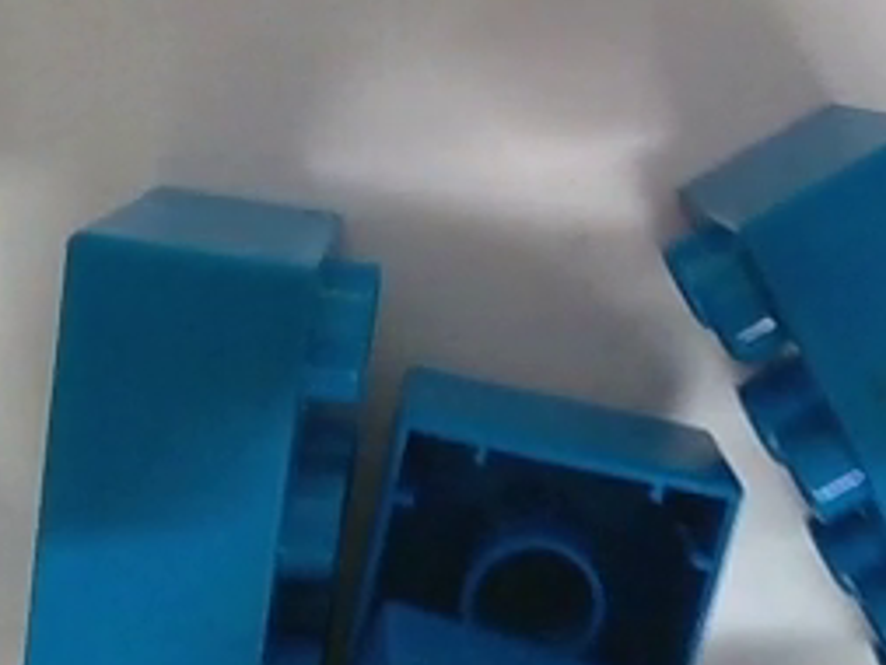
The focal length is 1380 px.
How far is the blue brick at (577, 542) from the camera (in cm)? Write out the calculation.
Real size ~ 3.1 cm
Edge pixels: (381, 500), (717, 572)
Apparent size = sqrt((717 - 381)**2 + (572 - 500)**2) = 344 px
Depth = focal length * real size / apparent size = 1380 * 3.1 / 344 = 12.4 cm
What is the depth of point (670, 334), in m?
0.146
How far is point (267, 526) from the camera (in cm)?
11.1
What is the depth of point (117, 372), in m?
0.108
